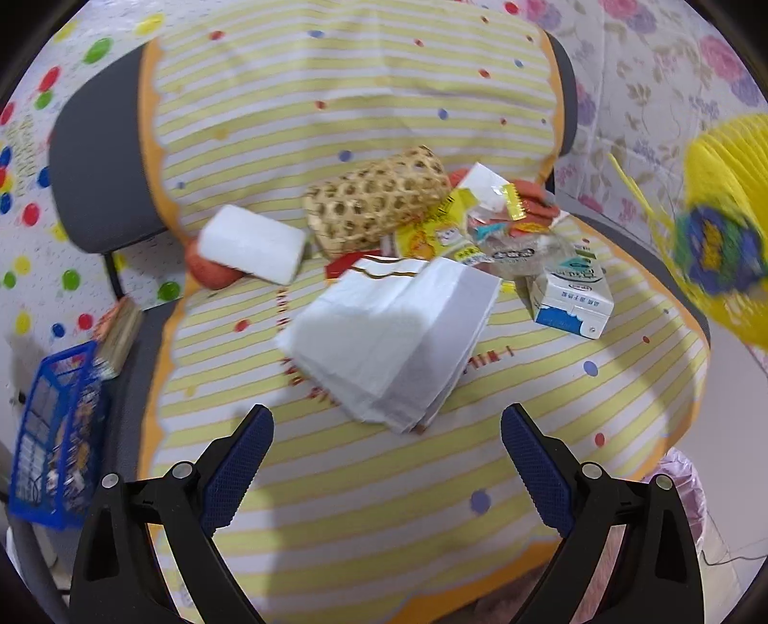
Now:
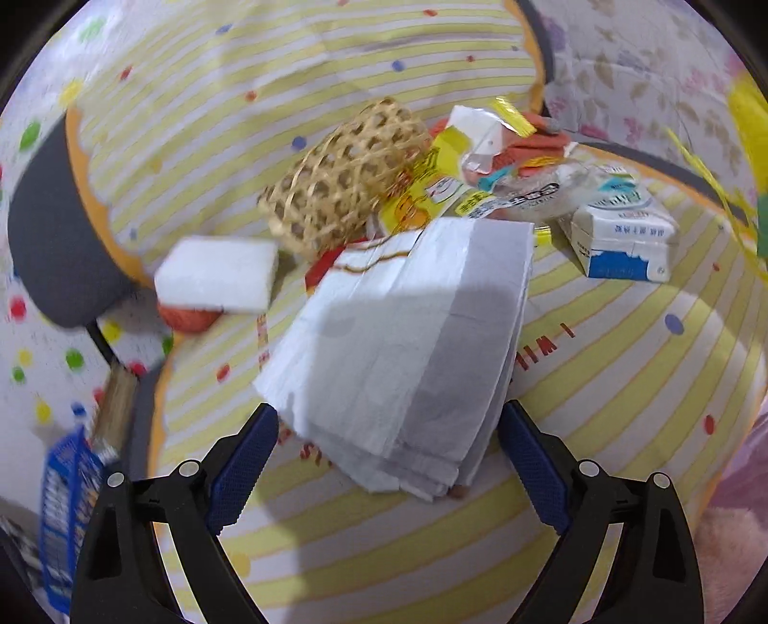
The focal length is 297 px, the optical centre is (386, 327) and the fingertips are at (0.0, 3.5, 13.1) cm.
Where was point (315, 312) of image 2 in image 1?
[335, 297]
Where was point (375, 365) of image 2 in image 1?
[379, 343]
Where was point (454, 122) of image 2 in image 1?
[470, 183]
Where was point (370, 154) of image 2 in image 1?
[402, 191]
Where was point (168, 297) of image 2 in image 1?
[208, 252]
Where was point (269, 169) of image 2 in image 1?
[314, 171]
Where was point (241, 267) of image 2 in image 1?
[276, 245]
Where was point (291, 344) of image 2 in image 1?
[312, 316]
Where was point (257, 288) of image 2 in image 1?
[287, 266]
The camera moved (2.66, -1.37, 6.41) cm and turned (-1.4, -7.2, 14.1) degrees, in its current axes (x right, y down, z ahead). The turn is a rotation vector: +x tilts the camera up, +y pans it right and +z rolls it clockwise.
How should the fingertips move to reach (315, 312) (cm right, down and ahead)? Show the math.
Match in image 1: (335, 297)
Lens distortion: small
Without the rotation = (335, 297) rotated by (1.4, 7.2, -14.1) degrees = (366, 299)
Shift in x = 366 - 315 = 51 px
Pixels from centre = 366 - 386 = -20 px
Depth = (focal length * move right - pixels from centre * move ahead) / shift = (297 * 2.66 - (-20) * 6.41) / 51 = (790.02 - (-128.2)) / 51 = 918.22 / 51 = 18.0 cm
Right of the camera = (x - centre x) * depth / focal length = (315 - 386) * 18.0 / 297 = -4.3 cm
Down from the camera = (y - centre y) * depth / focal length = (312 - 327) * 18.0 / 297 = -0.9 cm
Offset = (right, down, depth) - fingertips = (-4.3, -0.9, 18.0) - (0.0, 3.5, 13.1) = (-4.3, -4.4, 4.9) cm
Would the fingertips close on that exact spot? no
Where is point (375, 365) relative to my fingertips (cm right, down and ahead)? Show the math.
Match in image 1: (379, 343)
Lens distortion: small
Without the rotation = (379, 343) rotated by (1.4, 7.2, -14.1) degrees = (419, 333)
Shift in x = 419 - 375 = 44 px
Pixels from centre = 419 - 386 = 33 px
Depth = (focal length * move right - pixels from centre * move ahead) / shift = (297 * 2.66 - 33 * 6.41) / 44 = (790.02 - 211.53) / 44 = 578.49 / 44 = 13.1 cm
Right of the camera = (x - centre x) * depth / focal length = (375 - 386) * 13.1 / 297 = -0.5 cm
Down from the camera = (y - centre y) * depth / focal length = (365 - 327) * 13.1 / 297 = 1.7 cm
Offset = (right, down, depth) - fingertips = (-0.5, 1.7, 13.1) - (0.0, 3.5, 13.1) = (-0.5, -1.8, 0.0) cm
Would the fingertips close on that exact spot? maybe
